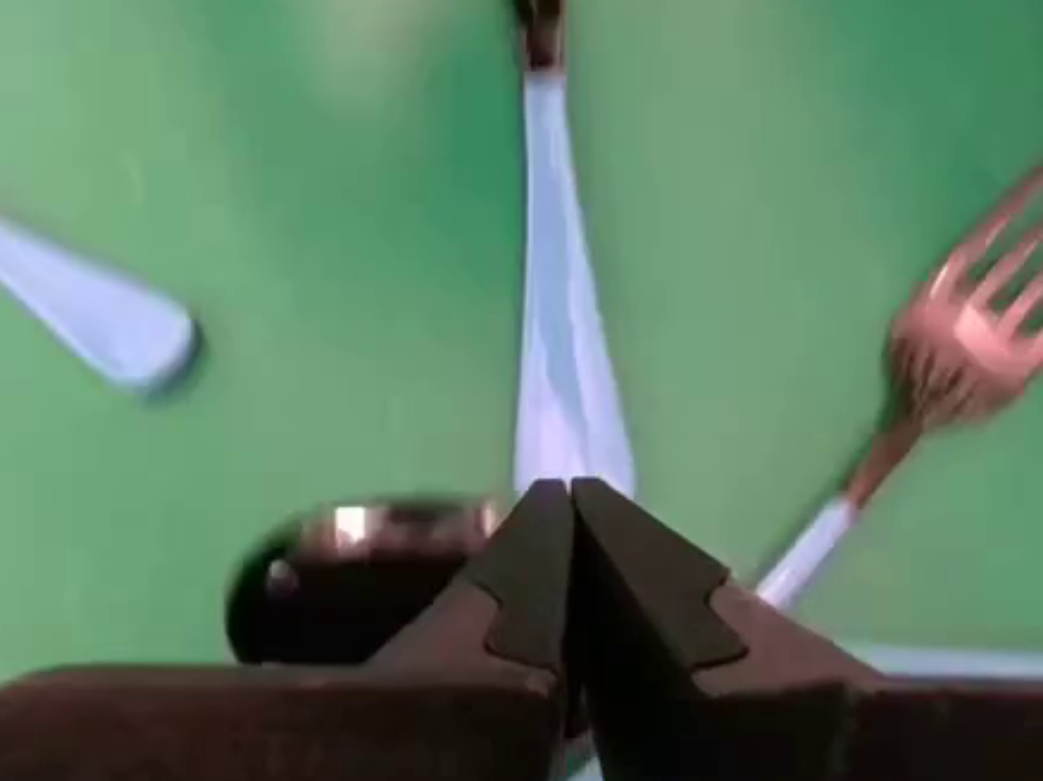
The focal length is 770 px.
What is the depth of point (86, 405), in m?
0.154
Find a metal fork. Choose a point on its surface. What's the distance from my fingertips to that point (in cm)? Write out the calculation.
Where the fingertips would meet: at (566, 500), depth ≈ 10.9 cm
Metal fork: at (975, 341), depth ≈ 14.8 cm
Ahead = object depth − fingertip depth = 14.8 − 10.9 = 3.9 cm
Right of the fingertips ≈ 8.3 cm
Down from the fingertips ≈ -2.4 cm
Straight-line distance = √(ahead² + right² + down²) = √(3.9² + 8.3² + (-2.4)²) = 9.5 cm
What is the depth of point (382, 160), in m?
0.173
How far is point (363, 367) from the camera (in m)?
0.155
